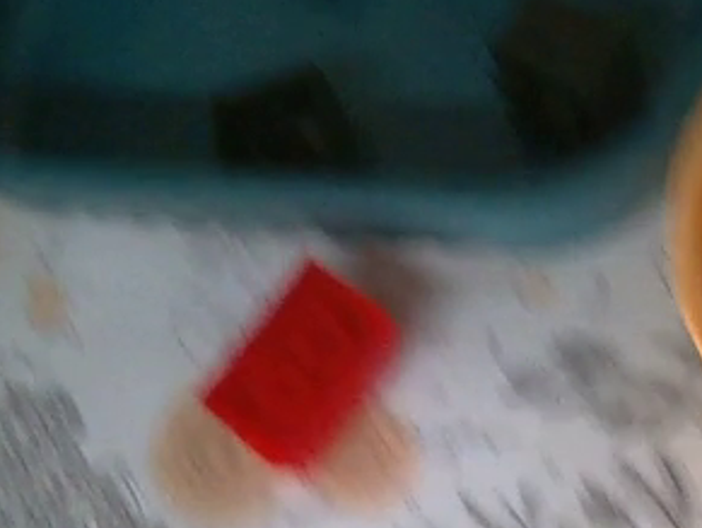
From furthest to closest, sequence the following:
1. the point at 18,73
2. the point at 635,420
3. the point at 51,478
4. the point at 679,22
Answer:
the point at 18,73, the point at 51,478, the point at 679,22, the point at 635,420

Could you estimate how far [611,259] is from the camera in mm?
243

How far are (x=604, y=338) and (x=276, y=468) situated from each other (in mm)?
95

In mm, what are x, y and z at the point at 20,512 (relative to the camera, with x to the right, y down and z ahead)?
(-97, 74, 281)

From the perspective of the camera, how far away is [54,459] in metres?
0.28

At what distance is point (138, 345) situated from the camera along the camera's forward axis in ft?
0.94

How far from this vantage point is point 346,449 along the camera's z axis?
0.825 feet

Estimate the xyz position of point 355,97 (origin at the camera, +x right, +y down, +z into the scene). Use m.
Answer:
(0.002, -0.047, 0.283)

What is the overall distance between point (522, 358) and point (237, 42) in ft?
0.44

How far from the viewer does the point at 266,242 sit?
280mm

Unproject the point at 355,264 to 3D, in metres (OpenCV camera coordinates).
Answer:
(0.002, 0.000, 0.268)

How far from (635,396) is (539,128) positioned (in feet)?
0.24

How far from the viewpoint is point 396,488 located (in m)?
0.24

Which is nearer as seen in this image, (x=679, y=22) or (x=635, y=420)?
(x=635, y=420)

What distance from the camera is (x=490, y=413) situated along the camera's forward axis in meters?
0.24

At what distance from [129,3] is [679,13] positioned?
0.17 meters

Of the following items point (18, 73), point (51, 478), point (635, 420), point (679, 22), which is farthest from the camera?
point (18, 73)

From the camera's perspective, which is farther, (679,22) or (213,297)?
(213,297)

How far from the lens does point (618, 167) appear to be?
0.594ft

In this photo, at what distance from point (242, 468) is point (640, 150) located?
0.464 ft

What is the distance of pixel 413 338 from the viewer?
25.5cm

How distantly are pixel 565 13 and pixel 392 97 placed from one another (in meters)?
0.06

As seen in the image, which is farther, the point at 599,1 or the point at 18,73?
the point at 18,73
